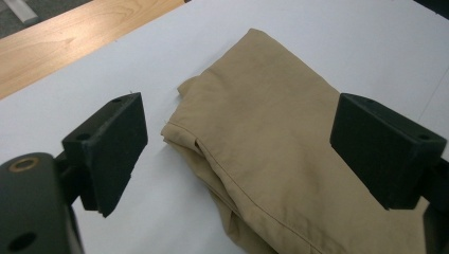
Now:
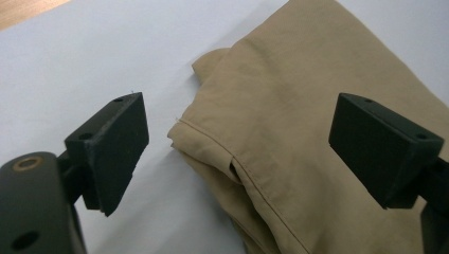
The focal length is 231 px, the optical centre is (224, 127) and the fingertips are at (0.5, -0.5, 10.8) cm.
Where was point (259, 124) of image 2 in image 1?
[216, 120]
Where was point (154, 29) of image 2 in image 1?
[152, 65]
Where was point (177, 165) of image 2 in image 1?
[168, 155]
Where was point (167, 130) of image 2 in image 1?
[160, 130]
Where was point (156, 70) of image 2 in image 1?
[153, 93]
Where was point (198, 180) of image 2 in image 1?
[183, 165]
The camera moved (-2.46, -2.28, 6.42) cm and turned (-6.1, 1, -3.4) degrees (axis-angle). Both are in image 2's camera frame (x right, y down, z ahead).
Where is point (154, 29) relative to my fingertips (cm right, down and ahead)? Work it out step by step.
Same point in image 1: (152, 65)
Lens distortion: small
Corrected for the turn = (152, 65) rotated by (6.1, -1, 3.4) degrees = (150, 33)
Disparity in x = 150 - 154 = -4 px, too small to triangulate
Estimated depth ≈ 16.9 cm
Right of the camera = (x - centre x) · depth / focal length = (154 - 224) · 16.9 / 231 = -5.1 cm
Down from the camera = (y - centre y) · depth / focal length = (29 - 127) · 16.9 / 231 = -7.2 cm
From the fingertips = (right, down, depth) - fingertips = (-5.1, -7.2, 16.9) - (0.5, -0.5, 10.8) = (-5.6, -6.7, 6.1) cm
Would closing now pinch that exact spot? no
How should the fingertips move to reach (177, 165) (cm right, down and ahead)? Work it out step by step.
Same point in image 1: (168, 155)
Lens distortion: small
Corrected for the turn = (168, 155) rotated by (6.1, -1, 3.4) degrees = (163, 127)
Disparity in y = 127 - 165 = -38 px
Pixels from centre = 127 - 127 = 0 px
Depth = (focal length · move down - pixels from centre · move ahead) / disparity = (231 · (-2.28) - 0 · 6.42) / (-38) = (-526.68 - 0) / (-38) = -526.68 / (-38) = 13.9 cm
Right of the camera = (x - centre x) · depth / focal length = (177 - 224) · 13.9 / 231 = -2.8 cm
Down from the camera = (y - centre y) · depth / focal length = (165 - 127) · 13.9 / 231 = 2.3 cm
From the fingertips = (right, down, depth) - fingertips = (-2.8, 2.3, 13.9) - (0.5, -0.5, 10.8) = (-3.3, 2.8, 3.1) cm
Would closing now pinch that exact spot? no
